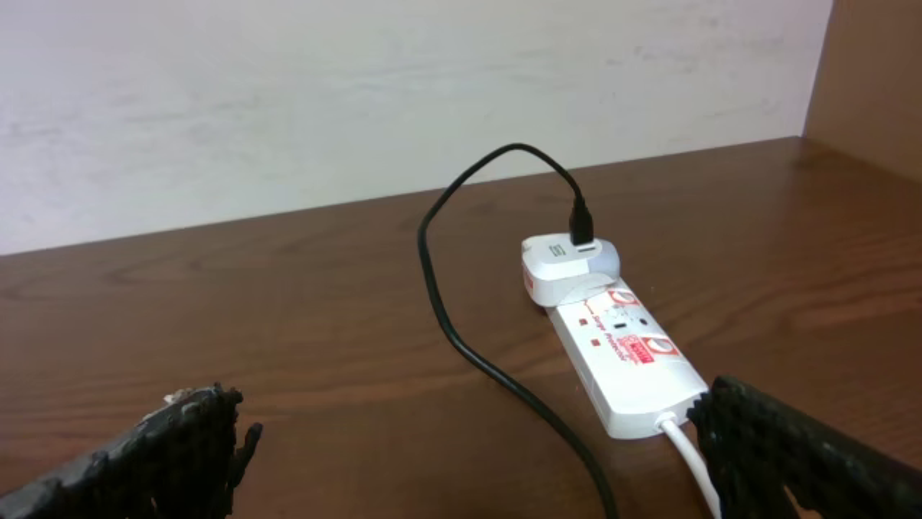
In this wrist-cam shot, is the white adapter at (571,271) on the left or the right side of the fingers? Right.
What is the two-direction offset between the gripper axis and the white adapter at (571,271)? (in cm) Right 8.1 centimeters, down 7.8 centimeters.
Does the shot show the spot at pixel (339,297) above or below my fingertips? Above.
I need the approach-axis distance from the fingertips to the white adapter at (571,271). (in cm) 23.2 centimeters.
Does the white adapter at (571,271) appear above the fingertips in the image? Yes.
